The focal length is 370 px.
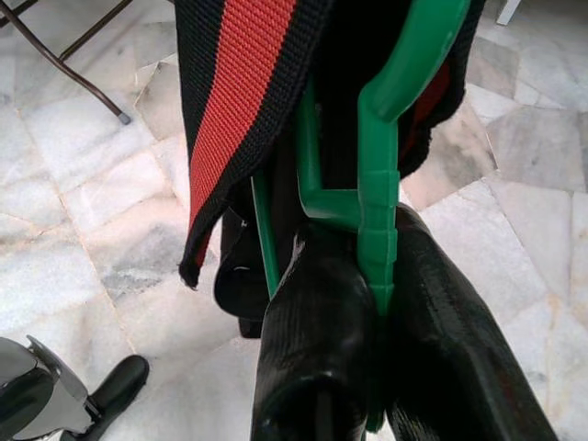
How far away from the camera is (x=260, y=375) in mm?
58

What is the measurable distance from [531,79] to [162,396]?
4.294 feet

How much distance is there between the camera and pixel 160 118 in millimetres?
1035

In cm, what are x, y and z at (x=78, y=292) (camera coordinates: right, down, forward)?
(-47.4, 16.1, 80.6)

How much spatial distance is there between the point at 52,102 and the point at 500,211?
4.141ft

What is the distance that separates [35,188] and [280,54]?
109.1 centimetres

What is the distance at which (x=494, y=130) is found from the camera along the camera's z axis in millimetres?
1033

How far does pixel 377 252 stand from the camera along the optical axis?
5.9 centimetres

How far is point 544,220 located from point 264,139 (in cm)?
105.1

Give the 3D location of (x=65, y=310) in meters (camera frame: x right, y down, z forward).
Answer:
(-0.490, 0.196, 0.786)

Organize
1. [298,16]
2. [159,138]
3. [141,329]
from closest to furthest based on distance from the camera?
[298,16] → [141,329] → [159,138]

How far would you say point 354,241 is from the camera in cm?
6.7

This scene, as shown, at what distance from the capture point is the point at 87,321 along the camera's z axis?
0.777 metres

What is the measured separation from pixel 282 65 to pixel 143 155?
3.304 ft

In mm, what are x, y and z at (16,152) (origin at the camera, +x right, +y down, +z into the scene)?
(-745, -177, 981)

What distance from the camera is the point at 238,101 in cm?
8.2

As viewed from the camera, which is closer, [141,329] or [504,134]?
[141,329]

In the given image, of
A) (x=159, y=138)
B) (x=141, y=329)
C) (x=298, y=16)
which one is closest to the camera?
(x=298, y=16)

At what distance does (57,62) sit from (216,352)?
864 millimetres

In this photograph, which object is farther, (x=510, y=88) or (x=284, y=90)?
(x=510, y=88)

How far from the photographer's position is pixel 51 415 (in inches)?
18.56

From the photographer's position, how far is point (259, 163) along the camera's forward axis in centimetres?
7.9
